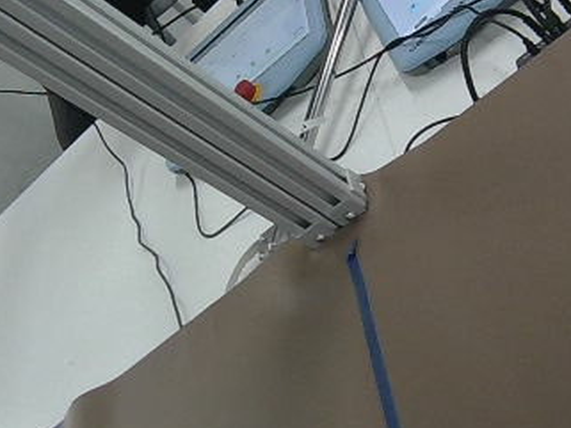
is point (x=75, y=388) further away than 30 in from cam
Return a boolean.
True
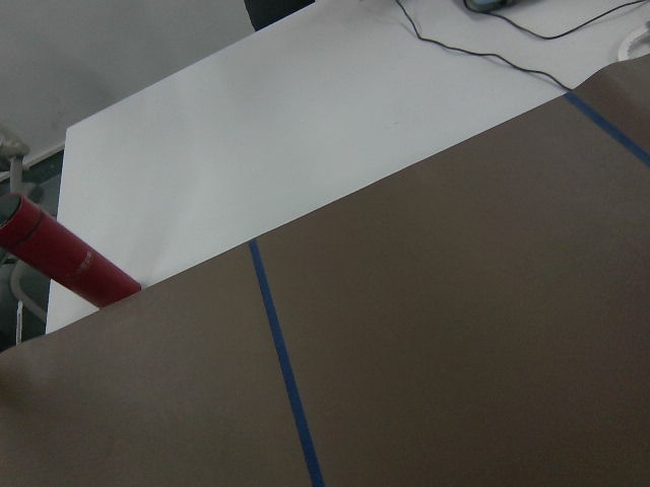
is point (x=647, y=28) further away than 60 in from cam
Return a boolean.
False
